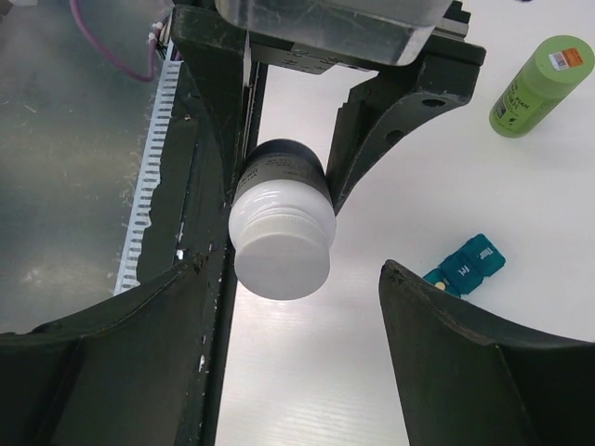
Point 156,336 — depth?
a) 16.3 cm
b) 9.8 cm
b

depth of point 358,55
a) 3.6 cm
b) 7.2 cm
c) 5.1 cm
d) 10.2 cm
b

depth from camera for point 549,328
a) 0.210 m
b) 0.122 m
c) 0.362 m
c

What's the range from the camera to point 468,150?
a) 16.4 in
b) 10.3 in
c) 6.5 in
a

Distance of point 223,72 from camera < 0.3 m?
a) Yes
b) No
a

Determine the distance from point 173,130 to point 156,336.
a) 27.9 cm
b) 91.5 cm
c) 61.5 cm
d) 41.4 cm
d

